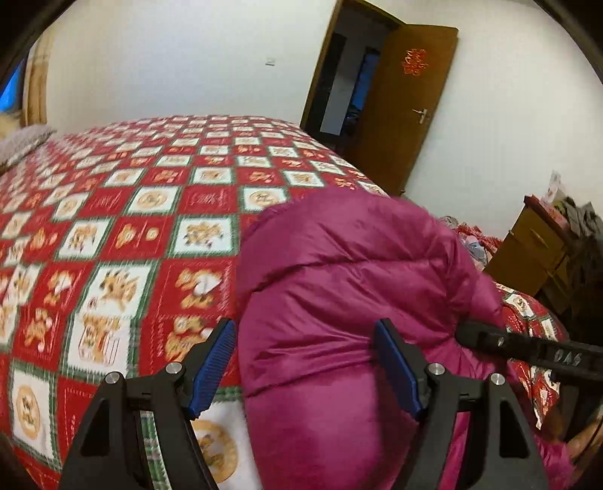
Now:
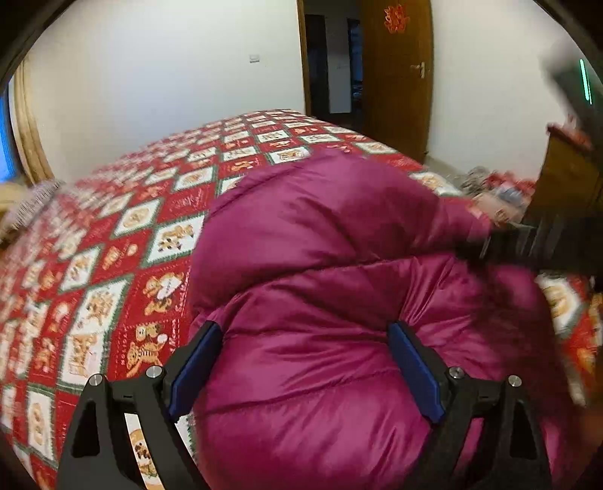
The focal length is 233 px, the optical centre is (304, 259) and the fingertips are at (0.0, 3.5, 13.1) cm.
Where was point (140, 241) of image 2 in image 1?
[161, 227]
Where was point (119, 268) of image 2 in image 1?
[138, 250]
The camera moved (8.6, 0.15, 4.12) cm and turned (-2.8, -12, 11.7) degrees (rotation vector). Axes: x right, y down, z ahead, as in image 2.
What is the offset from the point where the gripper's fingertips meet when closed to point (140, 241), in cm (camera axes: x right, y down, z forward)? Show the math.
Match in image 1: (161, 227)
Lens distortion: too large to triangulate
Depth by eye ~ 26.1 cm
Right of the camera ~ -22.5 cm
Down from the camera ~ -2.6 cm
From the fingertips = (right, down, depth) - fingertips = (-22.5, -2.6, 26.1) - (0.0, 3.5, 13.1) = (-22.5, -6.1, 13.0) cm
Is that point where the fingertips would close? no
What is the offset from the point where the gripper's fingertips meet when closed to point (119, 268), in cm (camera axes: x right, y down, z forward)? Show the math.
Match in image 1: (138, 250)
Lens distortion: too large to triangulate
Depth by eye ~ 22.3 cm
Right of the camera ~ -23.1 cm
Down from the camera ~ 1.0 cm
From the fingertips = (right, down, depth) - fingertips = (-23.1, 1.0, 22.3) - (0.0, 3.5, 13.1) = (-23.1, -2.5, 9.2) cm
Is that point where the fingertips would close? no
